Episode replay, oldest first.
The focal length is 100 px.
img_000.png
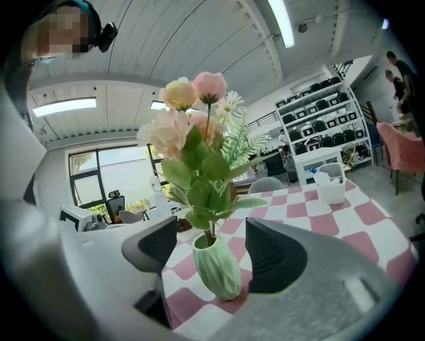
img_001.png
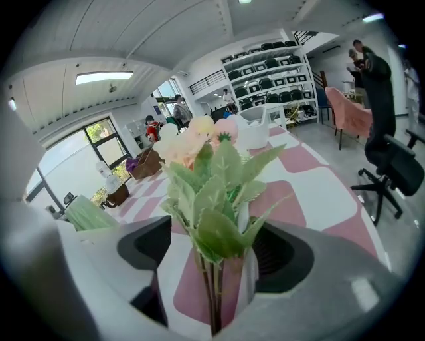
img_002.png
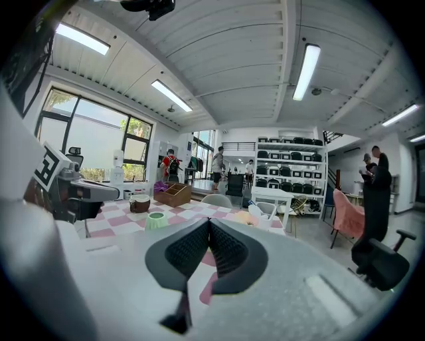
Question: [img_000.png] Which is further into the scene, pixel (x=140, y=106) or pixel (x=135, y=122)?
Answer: Pixel (x=135, y=122) is further.

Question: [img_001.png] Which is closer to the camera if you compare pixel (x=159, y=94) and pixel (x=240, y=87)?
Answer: It's pixel (x=240, y=87).

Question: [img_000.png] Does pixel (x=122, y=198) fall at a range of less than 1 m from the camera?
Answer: no

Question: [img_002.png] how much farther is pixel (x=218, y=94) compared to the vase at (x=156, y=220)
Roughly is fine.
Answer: My estimate is 2.0 m.

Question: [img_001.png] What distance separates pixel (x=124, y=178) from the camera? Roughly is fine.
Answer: It's about 2.7 m away.

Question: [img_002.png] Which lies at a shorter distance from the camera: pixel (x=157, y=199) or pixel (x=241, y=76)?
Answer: The closer one is pixel (x=157, y=199).

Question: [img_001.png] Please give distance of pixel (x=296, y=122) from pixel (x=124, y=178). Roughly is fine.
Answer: Around 5.2 m, point to point.

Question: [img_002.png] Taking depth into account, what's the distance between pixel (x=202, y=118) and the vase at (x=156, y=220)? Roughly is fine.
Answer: 3.9 m

